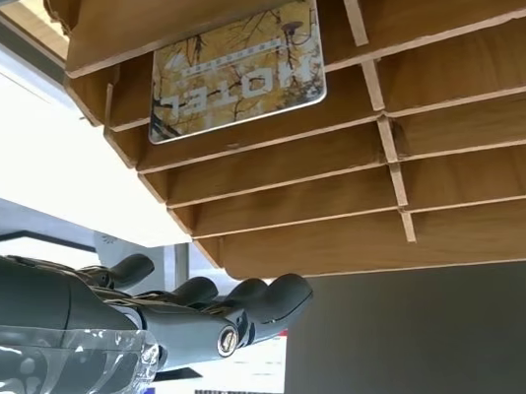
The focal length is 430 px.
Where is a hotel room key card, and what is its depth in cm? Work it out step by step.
Pixel: (238, 67)
Endpoints: (150, 91), (320, 47)
Size in pixels = √((320 − 150)² + (91 − 47)²) = 176 px
Actual size ≈ 5.3 cm
Distance = focal length × actual size ÷ size in pixels = 430 × 5.3 ÷ 176 = 12.9 cm
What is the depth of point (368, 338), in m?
0.252
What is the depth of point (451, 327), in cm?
23.8
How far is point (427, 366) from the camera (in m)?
0.235
